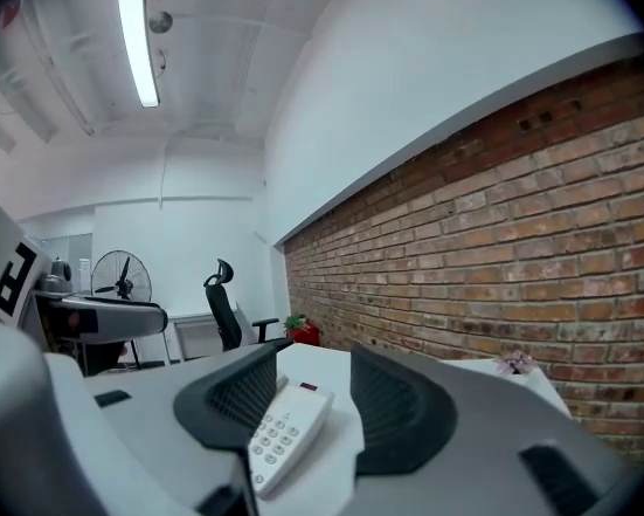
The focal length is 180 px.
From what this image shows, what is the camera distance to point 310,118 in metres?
1.076

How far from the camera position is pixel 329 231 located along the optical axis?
1253 mm

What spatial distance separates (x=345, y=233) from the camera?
108.8 centimetres

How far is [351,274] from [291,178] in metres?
0.990

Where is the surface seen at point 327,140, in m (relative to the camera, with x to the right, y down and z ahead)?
(0.040, -0.680, 0.922)

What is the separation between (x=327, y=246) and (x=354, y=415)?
1081 mm

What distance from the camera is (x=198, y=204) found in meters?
1.930

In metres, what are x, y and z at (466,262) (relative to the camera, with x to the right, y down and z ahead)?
(0.482, 0.014, 0.500)

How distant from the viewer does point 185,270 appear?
177.9 cm

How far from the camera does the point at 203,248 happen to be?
1.920 metres

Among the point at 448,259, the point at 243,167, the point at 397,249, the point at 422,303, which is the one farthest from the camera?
the point at 243,167

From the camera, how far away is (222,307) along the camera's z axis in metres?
1.055

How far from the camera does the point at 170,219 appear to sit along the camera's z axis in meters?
1.745

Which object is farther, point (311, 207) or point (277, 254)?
point (277, 254)

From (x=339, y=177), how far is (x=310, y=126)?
58.8 centimetres

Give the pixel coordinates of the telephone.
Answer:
(284,430)

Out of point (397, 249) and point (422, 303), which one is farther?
point (397, 249)

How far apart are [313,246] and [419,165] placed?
101.9cm
